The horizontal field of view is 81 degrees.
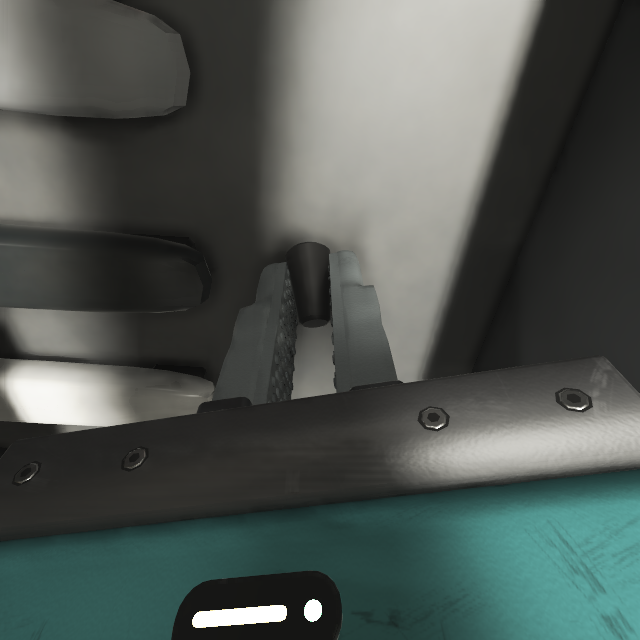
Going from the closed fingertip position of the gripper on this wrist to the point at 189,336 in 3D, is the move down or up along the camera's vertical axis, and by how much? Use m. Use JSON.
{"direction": "down", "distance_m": 0.026}

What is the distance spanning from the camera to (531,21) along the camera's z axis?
0.417 ft

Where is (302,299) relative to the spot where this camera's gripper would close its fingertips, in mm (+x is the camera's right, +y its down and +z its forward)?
(-4, 9, -16)

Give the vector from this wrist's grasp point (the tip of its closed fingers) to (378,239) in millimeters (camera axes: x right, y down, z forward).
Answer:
(30, -20, 21)

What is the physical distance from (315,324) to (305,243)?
30 millimetres

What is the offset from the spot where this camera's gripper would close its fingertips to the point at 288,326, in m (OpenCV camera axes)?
(-0.008, 0.019, -0.024)

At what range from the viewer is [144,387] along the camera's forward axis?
0.195m

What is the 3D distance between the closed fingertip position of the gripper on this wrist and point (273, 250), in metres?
0.034

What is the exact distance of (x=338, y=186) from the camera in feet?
0.521

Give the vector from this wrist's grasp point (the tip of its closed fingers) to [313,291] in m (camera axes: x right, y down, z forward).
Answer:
(0.000, 0.006, -0.016)

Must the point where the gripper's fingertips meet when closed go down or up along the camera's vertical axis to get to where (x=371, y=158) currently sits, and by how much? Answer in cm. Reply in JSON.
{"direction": "up", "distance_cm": 4.9}

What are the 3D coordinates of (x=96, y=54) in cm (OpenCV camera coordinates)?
(-6.6, -7.9, 11.1)

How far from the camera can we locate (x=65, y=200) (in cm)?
16.2

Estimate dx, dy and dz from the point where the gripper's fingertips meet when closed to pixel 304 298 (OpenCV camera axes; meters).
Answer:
(-0.003, 0.009, -0.016)

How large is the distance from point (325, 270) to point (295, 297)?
1.5 centimetres

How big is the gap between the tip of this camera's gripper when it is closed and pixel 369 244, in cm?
3.9

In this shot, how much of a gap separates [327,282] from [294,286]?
0.012 metres

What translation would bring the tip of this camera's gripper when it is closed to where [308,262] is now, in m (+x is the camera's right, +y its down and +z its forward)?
(-0.001, -0.004, -0.014)

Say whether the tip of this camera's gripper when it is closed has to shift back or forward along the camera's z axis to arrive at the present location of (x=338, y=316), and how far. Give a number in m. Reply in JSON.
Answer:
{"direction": "back", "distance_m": 0.042}

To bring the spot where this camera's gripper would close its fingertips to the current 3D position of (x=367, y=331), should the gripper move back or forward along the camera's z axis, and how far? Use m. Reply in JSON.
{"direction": "back", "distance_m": 0.052}
